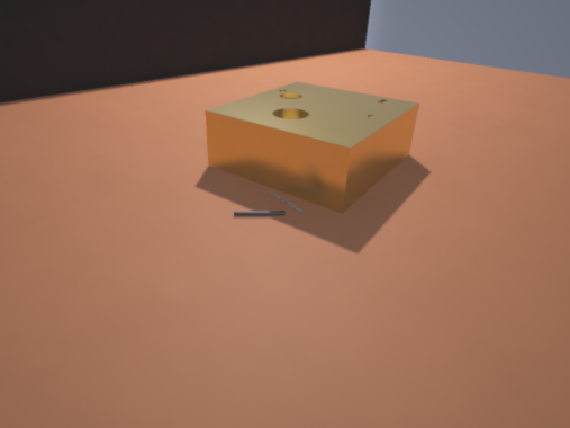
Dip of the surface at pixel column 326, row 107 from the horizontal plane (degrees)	0 degrees
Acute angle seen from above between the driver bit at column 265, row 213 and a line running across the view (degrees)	4 degrees
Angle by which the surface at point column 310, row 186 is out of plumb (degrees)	0 degrees
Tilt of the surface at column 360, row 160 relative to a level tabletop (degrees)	90 degrees
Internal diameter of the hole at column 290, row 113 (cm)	4.5 centimeters
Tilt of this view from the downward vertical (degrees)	59 degrees
